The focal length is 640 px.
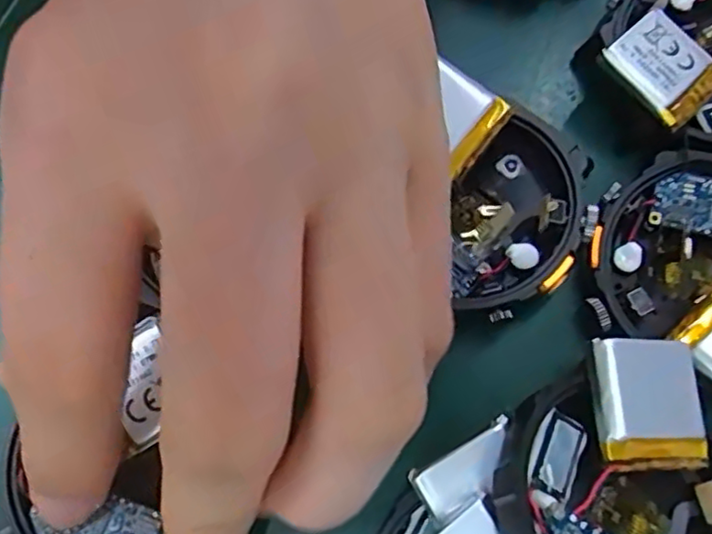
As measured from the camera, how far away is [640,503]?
116 millimetres

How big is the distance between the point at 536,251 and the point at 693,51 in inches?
2.26

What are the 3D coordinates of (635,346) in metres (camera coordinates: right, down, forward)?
(0.052, 0.015, 0.117)

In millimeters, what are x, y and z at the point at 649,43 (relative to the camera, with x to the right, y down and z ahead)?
(63, -48, 134)

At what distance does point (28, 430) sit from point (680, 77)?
141 millimetres

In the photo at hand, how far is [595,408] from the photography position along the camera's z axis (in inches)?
4.44

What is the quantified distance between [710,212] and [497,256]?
4.6 cm

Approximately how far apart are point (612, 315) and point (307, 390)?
0.070 m

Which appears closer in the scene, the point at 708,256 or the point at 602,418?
the point at 602,418

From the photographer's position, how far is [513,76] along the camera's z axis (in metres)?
0.156

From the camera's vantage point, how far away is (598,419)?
4.41 inches

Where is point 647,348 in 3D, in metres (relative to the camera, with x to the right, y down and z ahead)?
(0.055, 0.015, 0.118)

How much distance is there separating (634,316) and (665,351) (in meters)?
0.010

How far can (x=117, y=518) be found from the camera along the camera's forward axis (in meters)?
0.126

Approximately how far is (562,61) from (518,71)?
0.42 inches

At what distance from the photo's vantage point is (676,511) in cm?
11.5

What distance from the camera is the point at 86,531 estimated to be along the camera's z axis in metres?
0.126

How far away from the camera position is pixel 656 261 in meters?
0.134

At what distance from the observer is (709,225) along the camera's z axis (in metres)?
0.133
